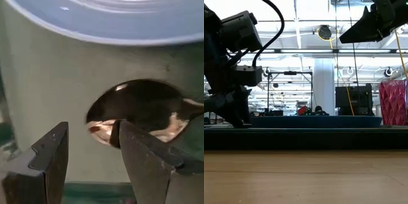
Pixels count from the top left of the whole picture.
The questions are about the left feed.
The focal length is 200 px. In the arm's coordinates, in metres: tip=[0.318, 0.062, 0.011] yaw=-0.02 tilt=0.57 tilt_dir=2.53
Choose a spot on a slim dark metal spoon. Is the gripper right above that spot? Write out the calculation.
Slim dark metal spoon: at (145, 110)
Where the gripper would land: (111, 125)
Error right in the picture ≈ 0.022 m
Error up in the picture ≈ 0.010 m
Picture right, in the arm's axes = (cos(yaw), sin(yaw)) = (cos(-0.02), sin(-0.02)) = (1.000, -0.020)
Picture up, in the arm's axes = (-sin(yaw), cos(yaw)) = (0.020, 1.000)
Move = error right × picture right + error up × picture up = 0.022 × (1.000, -0.020) + 0.010 × (0.020, 1.000) = (0.022, 0.010) m
Target = tip + move = (0.318, 0.062) + (0.022, 0.010) = (0.340, 0.072) m
Length of the move = √(0.022² + 0.010²) = 0.024 m
Lined up (within 0.02 m)? 0.024 ≥ 0.02, so no
